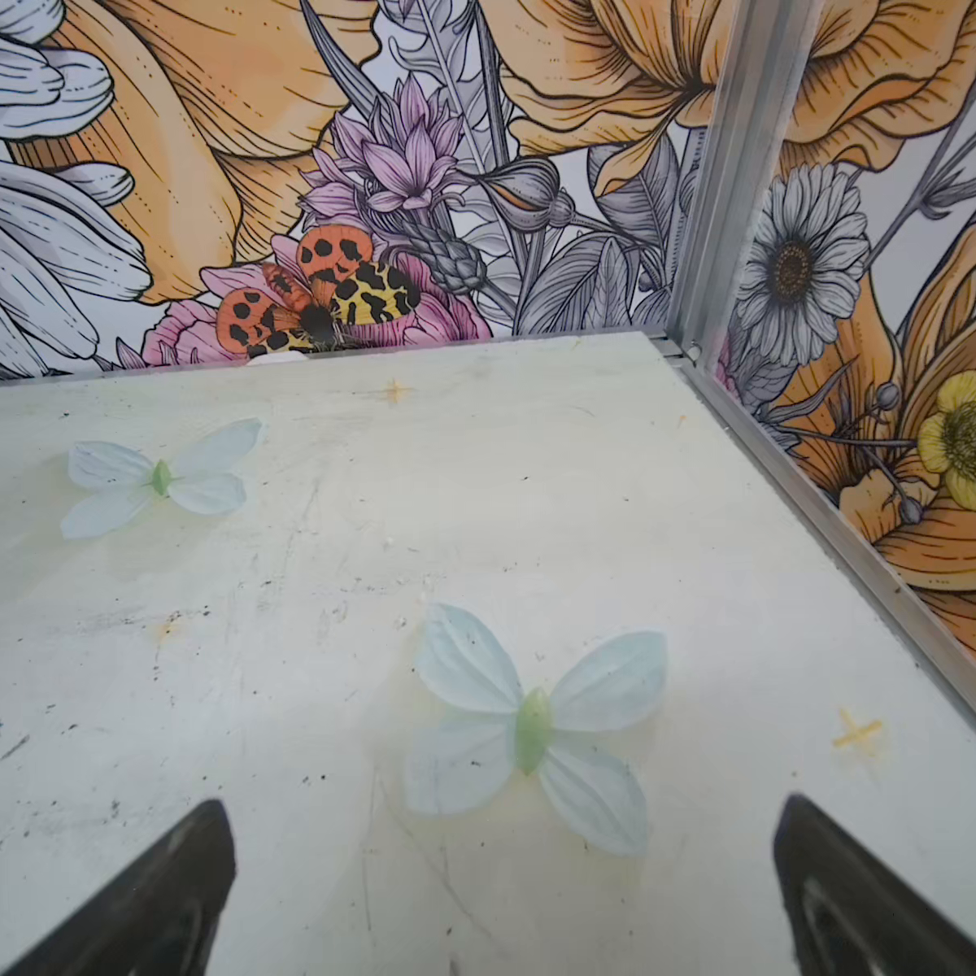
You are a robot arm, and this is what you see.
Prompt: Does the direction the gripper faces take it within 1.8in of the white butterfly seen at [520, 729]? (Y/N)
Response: N.

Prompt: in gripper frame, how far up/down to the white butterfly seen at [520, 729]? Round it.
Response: Down 3in.

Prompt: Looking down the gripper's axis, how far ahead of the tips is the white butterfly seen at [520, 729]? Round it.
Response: 4in.

